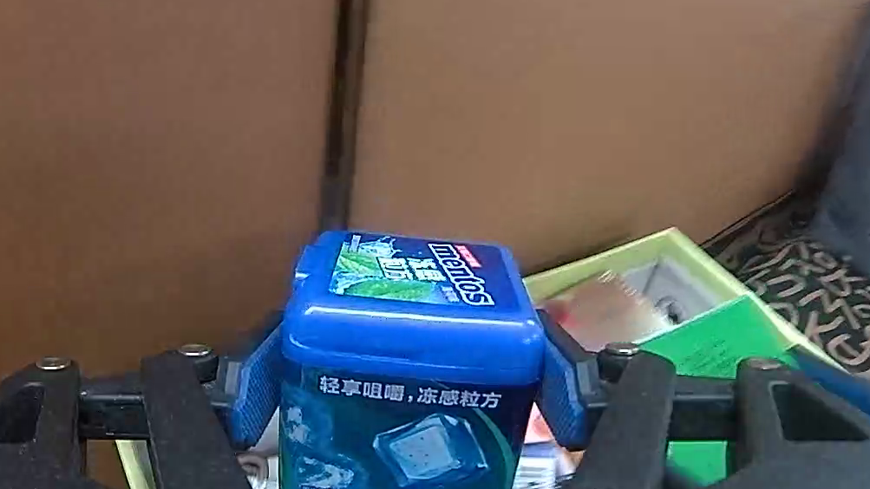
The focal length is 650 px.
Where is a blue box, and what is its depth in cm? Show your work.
Location: (414, 347)
Edges: (282, 362), (541, 375)
Span in pixels = √((541 − 282)² + (375 − 362)²) = 259 px
Actual span ≈ 5.0 cm
Distance from the camera = focal length × actual span / span in pixels = 650 × 5.0 / 259 = 12.5 cm
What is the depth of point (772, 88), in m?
0.442
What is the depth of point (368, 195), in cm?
24.2
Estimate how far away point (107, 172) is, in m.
0.173
